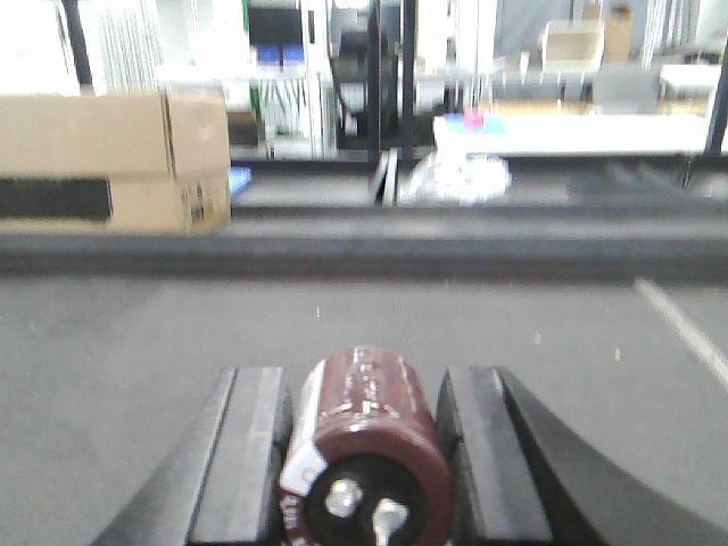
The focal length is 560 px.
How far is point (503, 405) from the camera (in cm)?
9.8
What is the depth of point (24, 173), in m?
0.902
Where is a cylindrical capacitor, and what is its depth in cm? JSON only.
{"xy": [361, 399], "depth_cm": 9.6}
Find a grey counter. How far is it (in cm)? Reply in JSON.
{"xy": [137, 341], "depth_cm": 73.7}
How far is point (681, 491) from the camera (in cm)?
48.4
